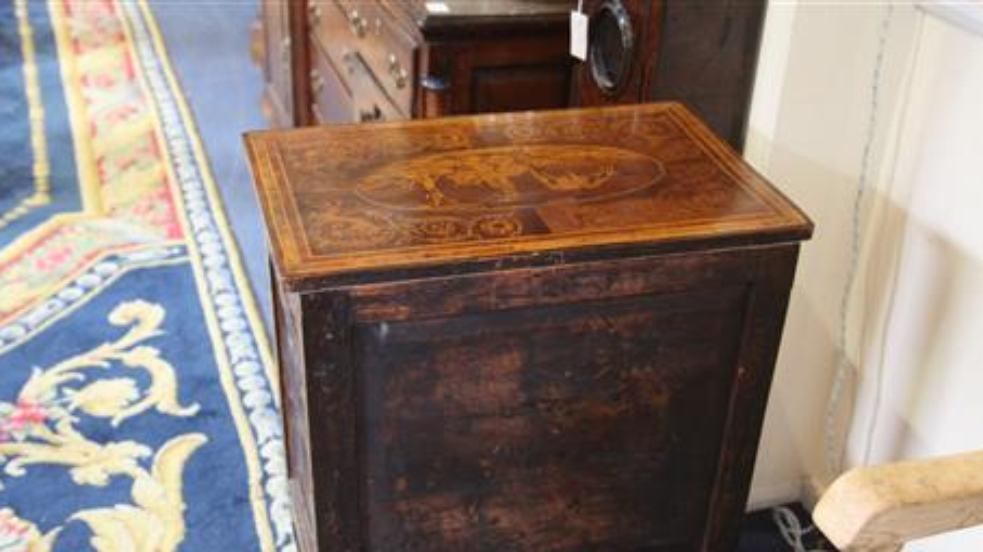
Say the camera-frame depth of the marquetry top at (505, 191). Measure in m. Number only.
2.00
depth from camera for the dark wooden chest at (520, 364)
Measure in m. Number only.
1.98
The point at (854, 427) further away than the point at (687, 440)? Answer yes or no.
yes
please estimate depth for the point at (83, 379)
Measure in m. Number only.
2.96
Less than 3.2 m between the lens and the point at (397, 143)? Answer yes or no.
yes
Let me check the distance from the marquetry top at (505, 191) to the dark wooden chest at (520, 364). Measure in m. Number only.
0.20
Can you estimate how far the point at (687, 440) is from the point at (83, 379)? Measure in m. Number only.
1.25
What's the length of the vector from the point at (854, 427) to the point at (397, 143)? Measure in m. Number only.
0.88
